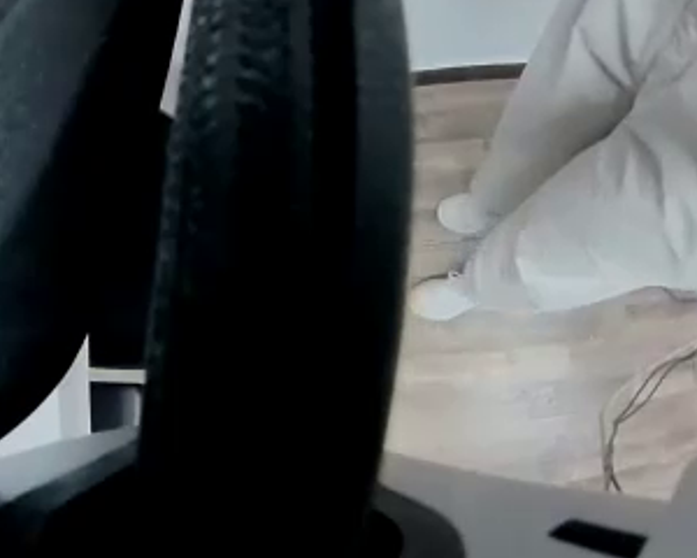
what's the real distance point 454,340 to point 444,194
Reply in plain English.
approx 15.3 in

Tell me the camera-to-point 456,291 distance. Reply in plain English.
It's about 36.6 in away.

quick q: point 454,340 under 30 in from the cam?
No.

